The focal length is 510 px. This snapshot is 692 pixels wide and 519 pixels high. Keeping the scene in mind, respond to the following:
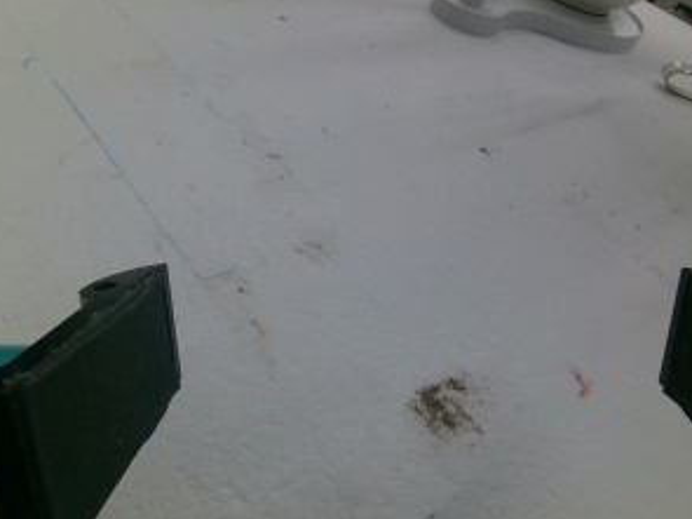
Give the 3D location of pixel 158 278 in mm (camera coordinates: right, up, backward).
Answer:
(-31, -3, -86)

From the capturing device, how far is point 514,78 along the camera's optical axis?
347 millimetres

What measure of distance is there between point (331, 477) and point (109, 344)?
0.288 ft

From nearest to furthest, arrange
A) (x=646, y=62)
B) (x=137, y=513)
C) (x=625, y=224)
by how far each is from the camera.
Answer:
(x=137, y=513) → (x=625, y=224) → (x=646, y=62)

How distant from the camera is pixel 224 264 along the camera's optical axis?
179 millimetres

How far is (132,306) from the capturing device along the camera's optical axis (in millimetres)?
77

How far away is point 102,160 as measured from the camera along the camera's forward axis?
7.84 inches

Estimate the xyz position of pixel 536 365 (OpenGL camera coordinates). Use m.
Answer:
(0.068, -0.038, -0.180)

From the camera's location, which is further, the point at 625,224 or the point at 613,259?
the point at 625,224

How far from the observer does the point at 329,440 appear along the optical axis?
0.14 m

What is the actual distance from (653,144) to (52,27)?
0.36 m

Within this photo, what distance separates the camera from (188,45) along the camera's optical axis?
27.3cm

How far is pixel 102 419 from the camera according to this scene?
0.07 metres

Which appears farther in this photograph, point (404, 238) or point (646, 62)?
point (646, 62)

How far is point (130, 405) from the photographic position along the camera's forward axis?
0.246 ft

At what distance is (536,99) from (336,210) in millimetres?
199

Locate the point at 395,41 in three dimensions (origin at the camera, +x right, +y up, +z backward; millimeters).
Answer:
(33, 147, -340)

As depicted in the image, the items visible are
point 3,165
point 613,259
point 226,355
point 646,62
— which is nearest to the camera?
point 226,355

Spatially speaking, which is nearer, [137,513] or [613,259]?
[137,513]

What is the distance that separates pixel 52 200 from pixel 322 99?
0.14 metres

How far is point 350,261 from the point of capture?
0.635 ft

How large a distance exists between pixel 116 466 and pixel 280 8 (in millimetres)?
325

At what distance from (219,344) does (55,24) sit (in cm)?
20.4
